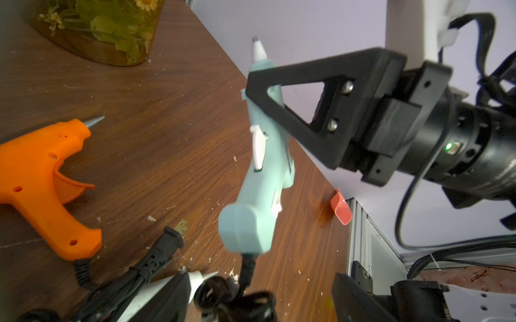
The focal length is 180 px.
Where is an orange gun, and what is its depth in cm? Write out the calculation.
Location: (56, 191)
Endpoints: (49, 245), (52, 125)
Span in the image = sqrt((52 - 49)^2 + (245 - 125)^2) = 120 px
Real span: about 9.7 cm
Distance = focal length * real span / span in the image = 180 * 9.7 / 120 = 14.5 cm
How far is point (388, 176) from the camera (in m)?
0.109
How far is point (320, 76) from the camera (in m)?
0.110
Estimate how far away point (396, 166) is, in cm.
10.6
